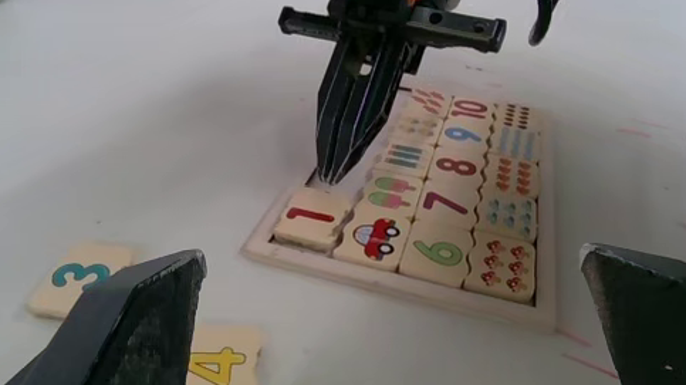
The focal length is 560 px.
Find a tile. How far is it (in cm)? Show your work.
Position in the image: (91, 262)
Edges: (32, 311), (115, 245)
Apparent size = √((115 - 32)² + (311 - 245)²) = 106 px
True size ≈ 4.0 cm
Distance = focal length · true size / apparent size = 560 · 4.0 / 106 = 21.1 cm
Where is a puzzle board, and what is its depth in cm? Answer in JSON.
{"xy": [445, 172], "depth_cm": 29.3}
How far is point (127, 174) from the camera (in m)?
0.28
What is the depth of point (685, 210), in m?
0.29
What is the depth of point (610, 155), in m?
0.33
